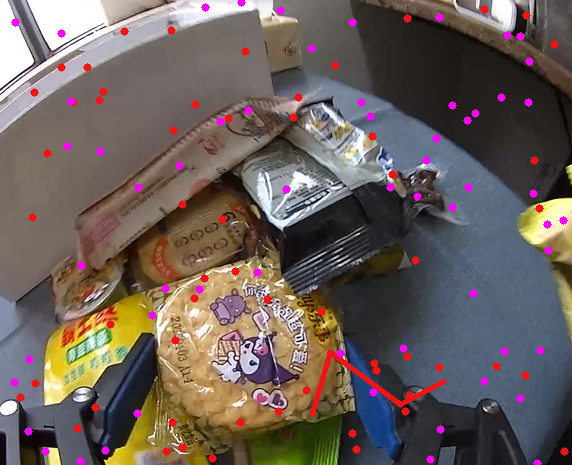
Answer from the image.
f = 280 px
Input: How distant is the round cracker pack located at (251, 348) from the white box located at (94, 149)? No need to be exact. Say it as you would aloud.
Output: Fifteen centimetres.
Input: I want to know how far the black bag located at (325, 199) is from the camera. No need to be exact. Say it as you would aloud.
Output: Thirteen centimetres.
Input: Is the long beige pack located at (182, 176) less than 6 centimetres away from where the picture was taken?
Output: No.
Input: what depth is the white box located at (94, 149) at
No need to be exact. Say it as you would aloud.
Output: Fifteen centimetres.
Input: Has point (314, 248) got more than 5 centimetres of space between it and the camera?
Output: Yes.
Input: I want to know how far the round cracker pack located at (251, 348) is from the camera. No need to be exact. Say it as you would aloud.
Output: Ten centimetres.
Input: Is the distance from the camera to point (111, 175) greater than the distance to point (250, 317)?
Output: Yes.
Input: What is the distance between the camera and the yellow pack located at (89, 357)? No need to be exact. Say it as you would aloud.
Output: Ten centimetres.
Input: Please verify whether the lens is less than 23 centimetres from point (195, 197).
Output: Yes.
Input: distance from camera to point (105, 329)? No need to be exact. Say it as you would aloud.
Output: Eleven centimetres.
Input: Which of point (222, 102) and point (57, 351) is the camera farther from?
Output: Point (222, 102).
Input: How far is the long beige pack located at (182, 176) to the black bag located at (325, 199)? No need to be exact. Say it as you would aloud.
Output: Eight centimetres.
